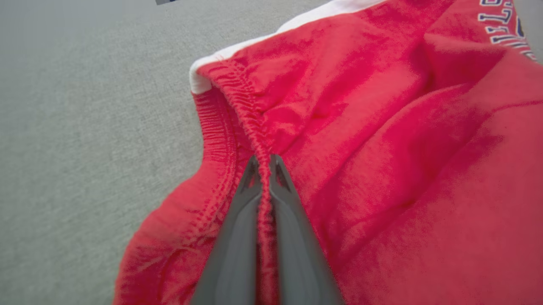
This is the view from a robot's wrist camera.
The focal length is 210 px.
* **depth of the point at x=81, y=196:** 0.097 metres.
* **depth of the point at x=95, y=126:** 0.118 metres.
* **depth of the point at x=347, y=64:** 0.140 metres.
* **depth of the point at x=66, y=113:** 0.124 metres.
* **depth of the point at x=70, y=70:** 0.148 metres.
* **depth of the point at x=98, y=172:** 0.104 metres.
